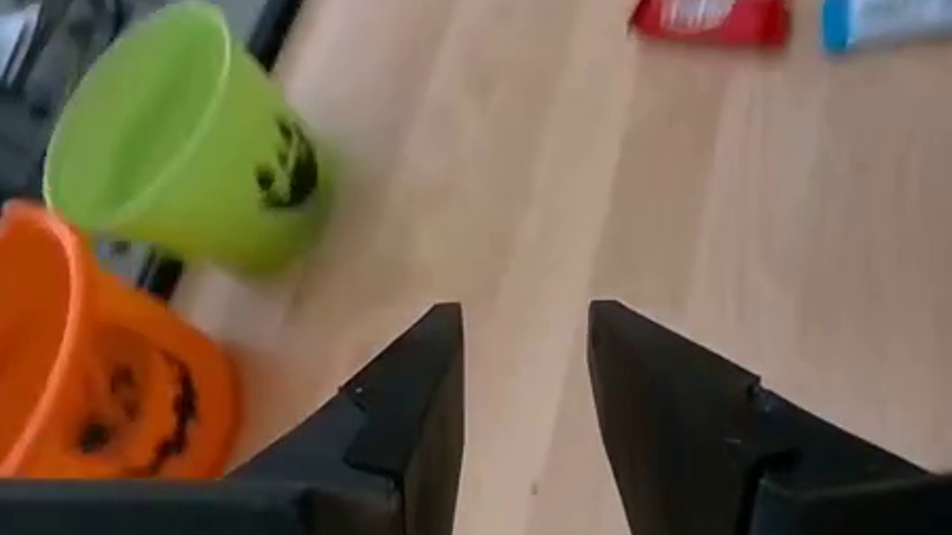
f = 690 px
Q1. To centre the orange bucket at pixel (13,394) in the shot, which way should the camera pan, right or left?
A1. Left.

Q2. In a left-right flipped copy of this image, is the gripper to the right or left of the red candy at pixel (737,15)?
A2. Right.

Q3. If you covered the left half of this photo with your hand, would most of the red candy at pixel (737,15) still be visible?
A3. Yes.

